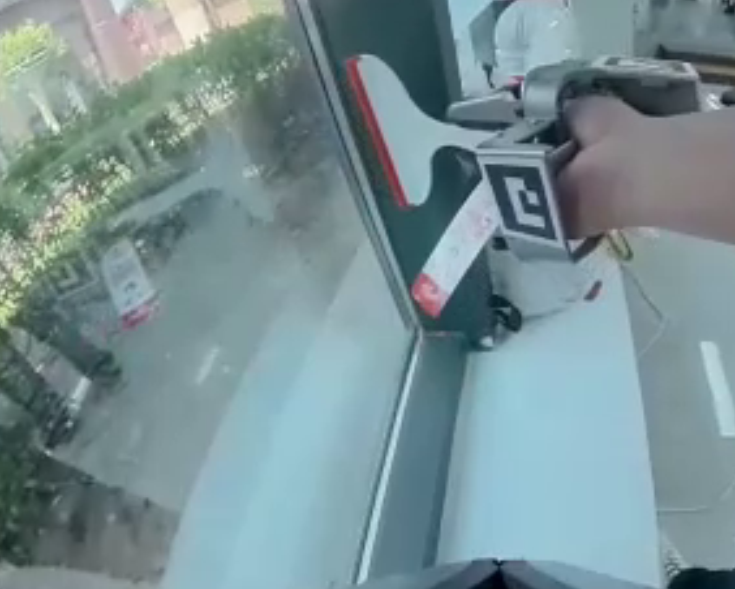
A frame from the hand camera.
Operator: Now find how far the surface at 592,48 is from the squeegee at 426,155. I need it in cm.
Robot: approximately 283.4 cm
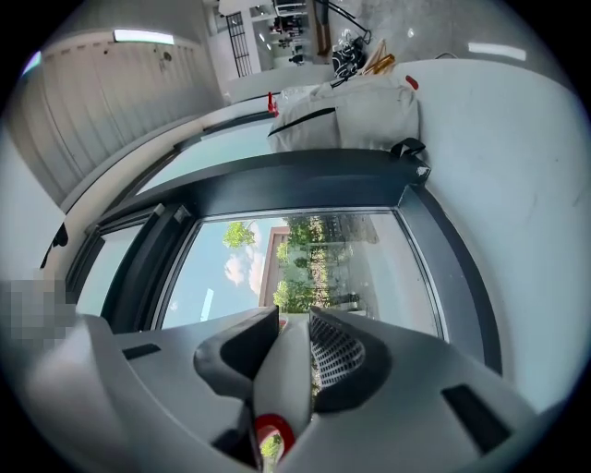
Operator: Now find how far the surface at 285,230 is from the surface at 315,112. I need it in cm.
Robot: approximately 29.6 cm
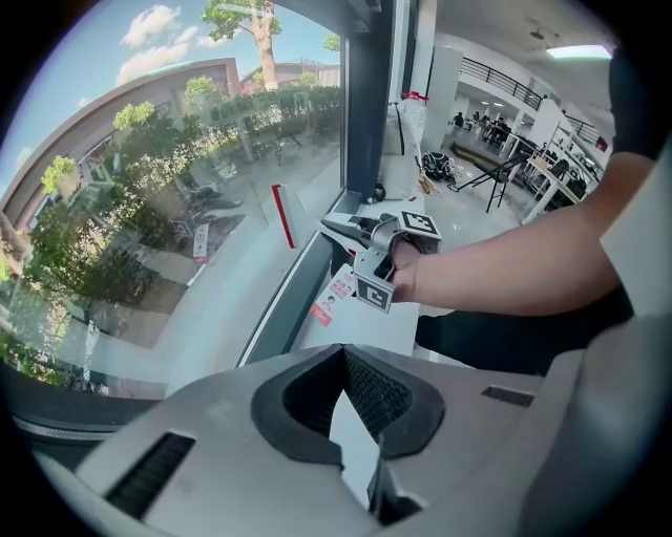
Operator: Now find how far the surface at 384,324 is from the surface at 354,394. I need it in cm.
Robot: approximately 33.1 cm
